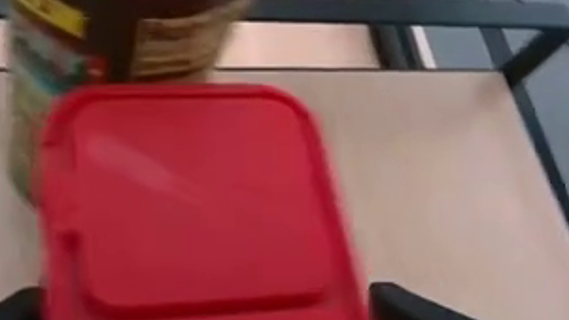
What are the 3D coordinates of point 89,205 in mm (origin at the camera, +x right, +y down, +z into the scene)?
(-28, 6, 86)

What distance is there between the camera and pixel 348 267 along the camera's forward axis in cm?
9.6

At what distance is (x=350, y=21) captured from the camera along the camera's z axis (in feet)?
0.643

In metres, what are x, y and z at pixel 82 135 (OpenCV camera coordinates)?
(-0.031, -0.004, 0.091)

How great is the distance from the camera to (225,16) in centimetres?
10.5

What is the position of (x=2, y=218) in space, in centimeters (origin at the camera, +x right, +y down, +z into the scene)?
(-7.7, 1.6, 15.9)

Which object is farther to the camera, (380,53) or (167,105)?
(380,53)

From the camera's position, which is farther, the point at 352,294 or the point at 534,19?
the point at 534,19

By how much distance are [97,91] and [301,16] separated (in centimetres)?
10.3

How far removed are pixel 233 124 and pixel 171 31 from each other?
0.018 metres

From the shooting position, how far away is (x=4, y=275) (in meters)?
0.152

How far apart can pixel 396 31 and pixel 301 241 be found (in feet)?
1.188

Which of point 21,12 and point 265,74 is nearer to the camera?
point 21,12

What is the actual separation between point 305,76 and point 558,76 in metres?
1.812

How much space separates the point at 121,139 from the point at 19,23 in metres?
0.032

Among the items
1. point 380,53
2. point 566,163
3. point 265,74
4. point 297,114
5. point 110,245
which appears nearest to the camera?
point 110,245

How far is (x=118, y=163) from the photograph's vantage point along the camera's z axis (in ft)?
0.298

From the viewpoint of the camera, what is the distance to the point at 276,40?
0.430m

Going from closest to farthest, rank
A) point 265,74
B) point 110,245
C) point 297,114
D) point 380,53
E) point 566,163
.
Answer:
1. point 110,245
2. point 297,114
3. point 265,74
4. point 380,53
5. point 566,163

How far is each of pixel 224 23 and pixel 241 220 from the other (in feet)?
0.116

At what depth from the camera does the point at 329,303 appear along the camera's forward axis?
0.300 feet

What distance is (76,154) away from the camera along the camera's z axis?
8.9 cm

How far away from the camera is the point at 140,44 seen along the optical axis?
101mm
